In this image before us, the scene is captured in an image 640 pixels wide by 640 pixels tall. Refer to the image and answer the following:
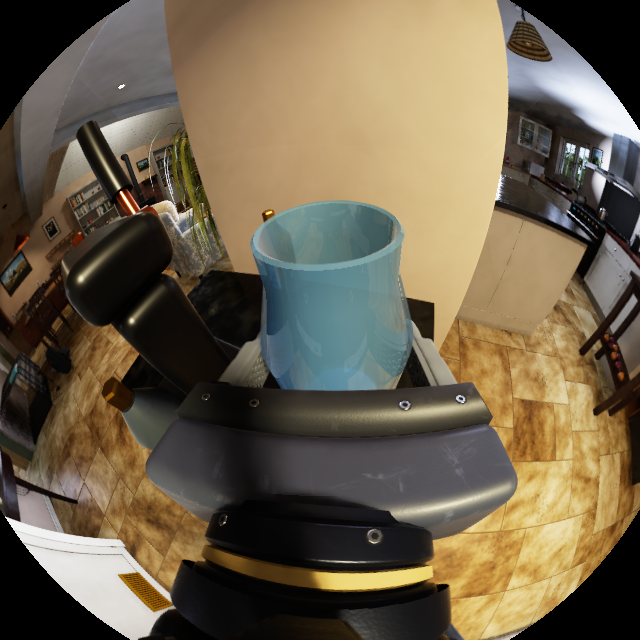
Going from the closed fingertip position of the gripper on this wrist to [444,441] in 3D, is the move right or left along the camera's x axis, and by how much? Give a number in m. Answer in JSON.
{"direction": "right", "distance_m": 0.021}

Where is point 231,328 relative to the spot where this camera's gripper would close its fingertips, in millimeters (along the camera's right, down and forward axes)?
(-200, 8, 283)

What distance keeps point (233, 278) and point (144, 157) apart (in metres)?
7.318

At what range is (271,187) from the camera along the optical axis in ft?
1.781

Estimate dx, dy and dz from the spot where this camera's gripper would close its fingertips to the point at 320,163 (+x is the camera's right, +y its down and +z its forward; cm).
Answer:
(-1.2, -39.0, 28.9)

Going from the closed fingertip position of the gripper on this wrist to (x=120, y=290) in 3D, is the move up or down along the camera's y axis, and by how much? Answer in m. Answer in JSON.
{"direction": "up", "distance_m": 0.024}

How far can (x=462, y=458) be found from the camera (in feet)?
0.139

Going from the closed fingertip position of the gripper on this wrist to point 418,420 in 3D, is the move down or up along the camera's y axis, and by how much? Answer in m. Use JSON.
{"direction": "down", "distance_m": 0.021}

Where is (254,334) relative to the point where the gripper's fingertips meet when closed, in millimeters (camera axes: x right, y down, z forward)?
(-143, 19, 265)

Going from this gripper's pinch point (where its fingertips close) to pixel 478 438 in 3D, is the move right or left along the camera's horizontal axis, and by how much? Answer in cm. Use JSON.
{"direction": "right", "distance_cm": 3.1}

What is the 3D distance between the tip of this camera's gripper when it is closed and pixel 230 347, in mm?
282

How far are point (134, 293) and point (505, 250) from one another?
148.9 cm

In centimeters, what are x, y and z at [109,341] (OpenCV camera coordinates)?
(-237.6, 24.3, 172.8)

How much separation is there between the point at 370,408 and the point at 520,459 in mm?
1499

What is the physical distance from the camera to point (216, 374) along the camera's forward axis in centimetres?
16.2

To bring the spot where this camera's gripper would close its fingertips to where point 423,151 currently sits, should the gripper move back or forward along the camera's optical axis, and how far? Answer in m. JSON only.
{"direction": "forward", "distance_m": 0.185}

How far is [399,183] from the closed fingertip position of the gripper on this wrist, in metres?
0.451

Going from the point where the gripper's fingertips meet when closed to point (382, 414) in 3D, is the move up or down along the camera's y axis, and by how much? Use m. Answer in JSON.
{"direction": "down", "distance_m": 0.019}

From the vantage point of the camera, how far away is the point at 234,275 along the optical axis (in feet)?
1.897

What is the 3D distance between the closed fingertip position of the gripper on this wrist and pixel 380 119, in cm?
47.6
